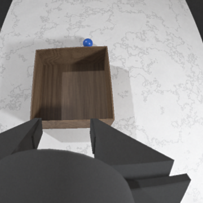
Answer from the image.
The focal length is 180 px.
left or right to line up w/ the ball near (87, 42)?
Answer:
Right.
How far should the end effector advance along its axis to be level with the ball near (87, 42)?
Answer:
14.1in.
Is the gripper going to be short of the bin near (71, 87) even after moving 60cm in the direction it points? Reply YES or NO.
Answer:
NO.
